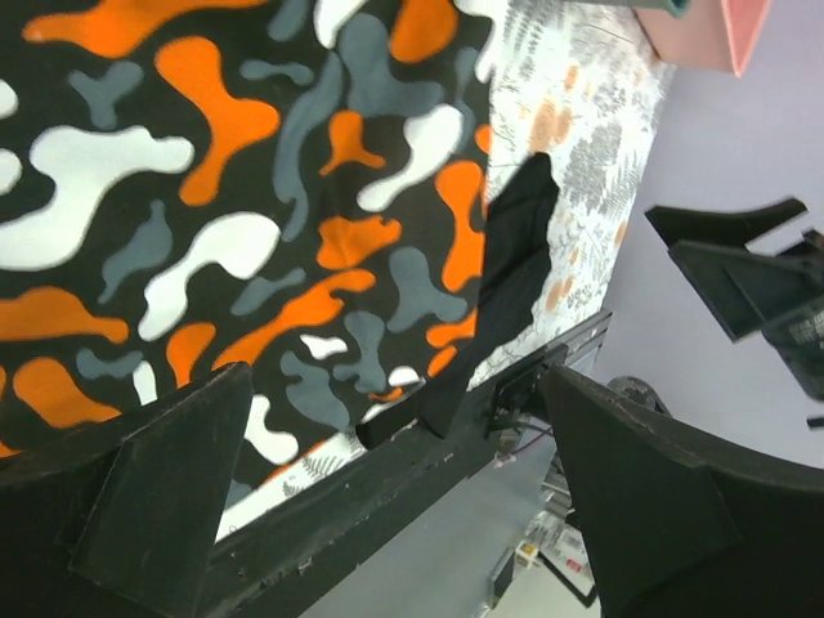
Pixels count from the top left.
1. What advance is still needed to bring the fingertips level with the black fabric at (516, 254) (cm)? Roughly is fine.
roughly 21 centimeters
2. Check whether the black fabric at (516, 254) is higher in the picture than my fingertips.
yes
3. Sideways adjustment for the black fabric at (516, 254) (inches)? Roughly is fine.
right 4 inches
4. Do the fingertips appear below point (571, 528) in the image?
no
